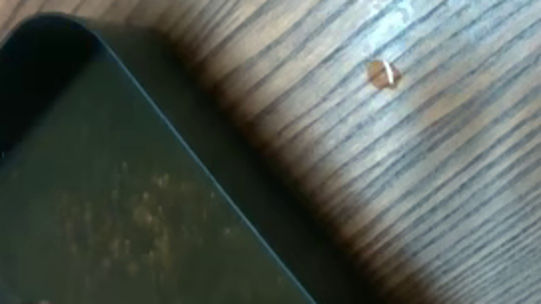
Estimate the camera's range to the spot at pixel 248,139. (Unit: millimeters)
Estimated at 238 mm.
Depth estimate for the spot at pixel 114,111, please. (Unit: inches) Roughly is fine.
Close to 10 in.
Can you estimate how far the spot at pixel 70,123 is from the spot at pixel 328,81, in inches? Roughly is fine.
I get 4 in.
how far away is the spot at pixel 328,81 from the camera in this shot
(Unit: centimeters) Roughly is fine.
The spot at pixel 328,81 sits about 22 cm away.
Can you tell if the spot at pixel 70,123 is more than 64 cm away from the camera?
nope
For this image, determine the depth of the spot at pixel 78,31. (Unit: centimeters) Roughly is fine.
Looks like 23 cm.
